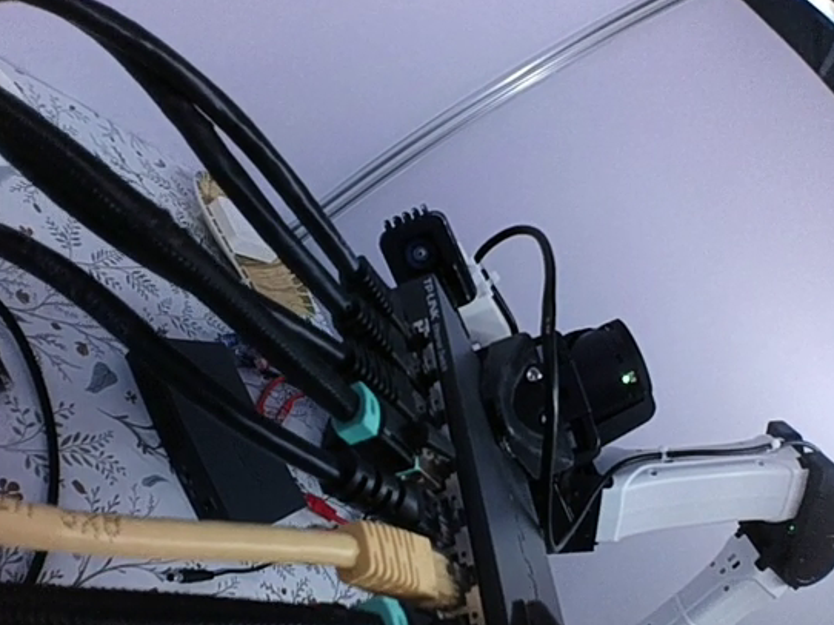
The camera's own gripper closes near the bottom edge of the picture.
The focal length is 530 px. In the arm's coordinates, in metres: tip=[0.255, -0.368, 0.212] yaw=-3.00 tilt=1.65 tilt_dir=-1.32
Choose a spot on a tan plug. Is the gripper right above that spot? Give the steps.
Tan plug: pixel (399, 558)
Going straight down, the gripper lands at: (429, 623)
Error right in the image ≈ -0.017 m
Error up in the image ≈ -0.001 m
Image right, in the arm's axes = (cos(yaw), sin(yaw)) = (cos(-3.00), sin(-3.00)) = (-0.990, -0.141)
Image up, in the arm's axes = (-sin(yaw), cos(yaw)) = (0.141, -0.990)
Move = error right × image right + error up × image up = -0.017 × (-0.990, -0.141) + (-0.001) × (0.141, -0.990) = (0.017, 0.003) m
New position = tip + move = (0.255, -0.368) + (0.017, 0.003) = (0.272, -0.365) m
Distance to move = √(0.017² + 0.003²) = 0.017 m
Lined up (within 0.02 m)? 0.017 < 0.02, so yes
